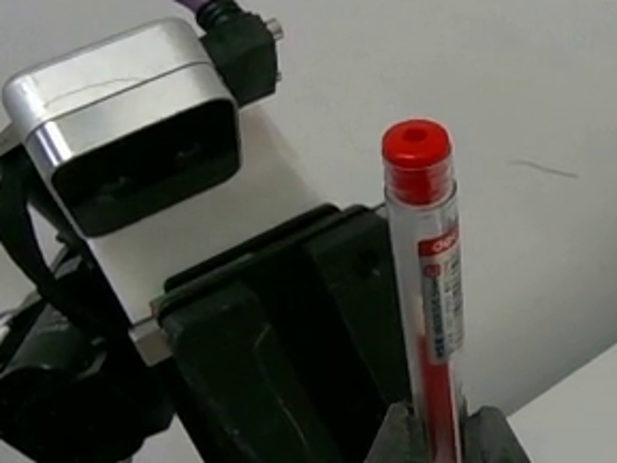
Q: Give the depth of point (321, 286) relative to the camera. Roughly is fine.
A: That's 21 cm.
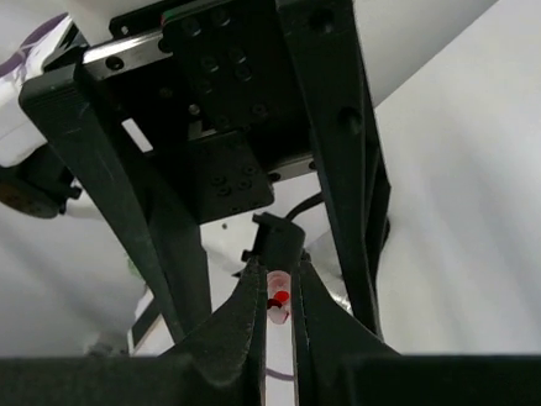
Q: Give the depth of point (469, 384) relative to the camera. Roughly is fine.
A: That's 3 cm.
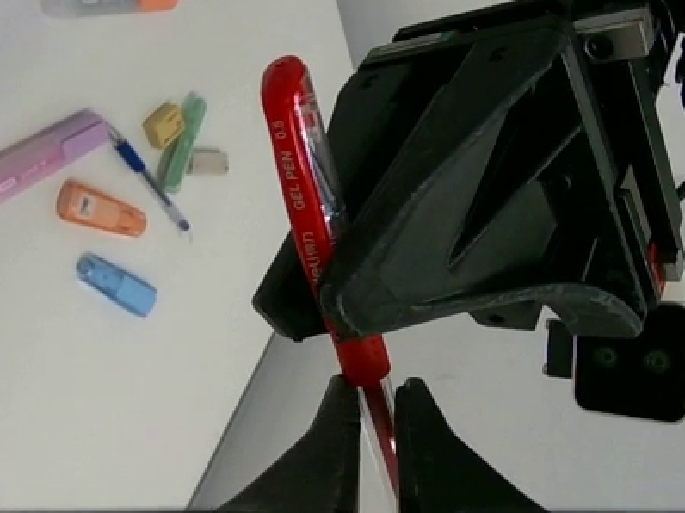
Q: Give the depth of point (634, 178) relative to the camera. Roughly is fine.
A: That's 18 cm.
